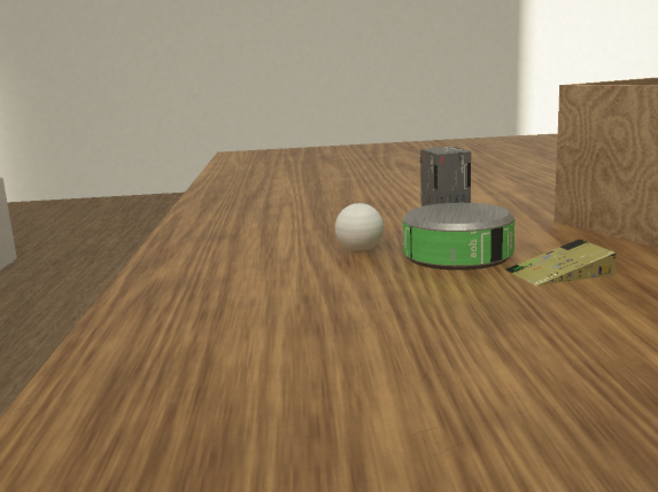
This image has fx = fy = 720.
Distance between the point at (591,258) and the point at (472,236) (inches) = 3.3
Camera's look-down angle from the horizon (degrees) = 14
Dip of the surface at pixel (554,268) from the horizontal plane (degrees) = 15
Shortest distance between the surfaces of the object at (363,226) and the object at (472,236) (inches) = 0.7
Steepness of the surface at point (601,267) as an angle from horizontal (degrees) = 90
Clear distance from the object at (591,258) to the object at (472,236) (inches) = 0.3
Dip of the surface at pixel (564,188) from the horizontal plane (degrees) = 90
